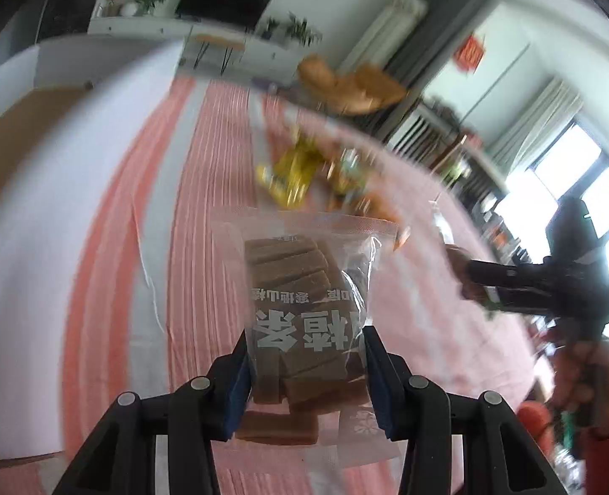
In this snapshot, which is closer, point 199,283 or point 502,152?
point 199,283

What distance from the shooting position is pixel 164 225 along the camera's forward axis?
7.85 inches

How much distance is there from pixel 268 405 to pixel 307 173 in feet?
0.950

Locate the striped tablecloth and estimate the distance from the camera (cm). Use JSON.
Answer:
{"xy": [204, 179], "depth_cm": 25.5}

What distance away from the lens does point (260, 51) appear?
196.3 cm

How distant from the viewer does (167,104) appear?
0.316 m

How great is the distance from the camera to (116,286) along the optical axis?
149 millimetres

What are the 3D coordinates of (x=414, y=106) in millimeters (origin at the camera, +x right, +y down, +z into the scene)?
(1026, -1360, 2047)

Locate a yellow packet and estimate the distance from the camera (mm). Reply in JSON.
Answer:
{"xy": [292, 175], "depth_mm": 299}

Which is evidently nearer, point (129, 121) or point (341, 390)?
point (341, 390)

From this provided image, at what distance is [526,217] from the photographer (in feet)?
7.184

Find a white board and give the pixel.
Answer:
(52,212)

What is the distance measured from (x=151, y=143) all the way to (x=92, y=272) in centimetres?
18.0

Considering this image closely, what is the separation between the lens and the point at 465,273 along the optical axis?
0.184m

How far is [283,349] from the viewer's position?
9.2 cm

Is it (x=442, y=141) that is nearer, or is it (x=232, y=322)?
(x=232, y=322)

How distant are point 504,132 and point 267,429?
3.720 meters

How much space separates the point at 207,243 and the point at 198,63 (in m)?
2.582

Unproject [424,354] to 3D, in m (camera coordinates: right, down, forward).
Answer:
(0.137, 0.119, 0.254)

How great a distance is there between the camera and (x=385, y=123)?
92.21 inches
